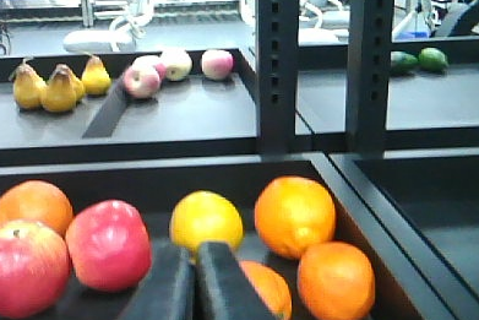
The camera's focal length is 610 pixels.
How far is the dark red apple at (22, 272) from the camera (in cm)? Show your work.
Real span ≈ 9.4 cm
Edges: (2, 226), (40, 312)
Span in the image = √((40 − 2)² + (312 − 226)²) = 94 px
Distance = focal length × real span ÷ span in the image = 610 × 9.4 ÷ 94 = 61.0 cm
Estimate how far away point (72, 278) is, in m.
0.680
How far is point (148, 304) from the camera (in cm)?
9.1
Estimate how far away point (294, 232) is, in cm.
66.6
